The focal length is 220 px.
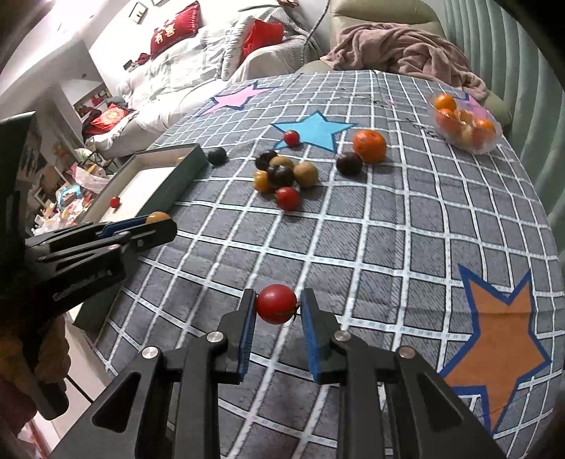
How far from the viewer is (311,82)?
424 millimetres

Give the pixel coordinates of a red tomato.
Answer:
[276,304]

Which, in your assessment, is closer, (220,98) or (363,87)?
(363,87)

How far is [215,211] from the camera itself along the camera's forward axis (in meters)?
0.227

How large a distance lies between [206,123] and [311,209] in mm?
359

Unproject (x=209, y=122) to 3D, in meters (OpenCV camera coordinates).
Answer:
(-0.145, -0.257, 0.403)

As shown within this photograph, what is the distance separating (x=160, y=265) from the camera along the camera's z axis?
8.06 inches

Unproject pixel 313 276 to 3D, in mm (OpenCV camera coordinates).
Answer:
(27, 27, 160)

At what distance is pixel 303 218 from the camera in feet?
0.636

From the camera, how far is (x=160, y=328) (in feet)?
0.538

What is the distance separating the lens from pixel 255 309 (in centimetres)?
11.3

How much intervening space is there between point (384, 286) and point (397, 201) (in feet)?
0.280

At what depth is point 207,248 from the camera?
0.201 m

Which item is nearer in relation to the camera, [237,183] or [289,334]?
[289,334]

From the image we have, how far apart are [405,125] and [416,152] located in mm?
74

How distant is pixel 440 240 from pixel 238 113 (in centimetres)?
41.8

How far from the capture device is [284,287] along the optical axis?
118 mm

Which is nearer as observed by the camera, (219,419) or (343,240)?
(219,419)
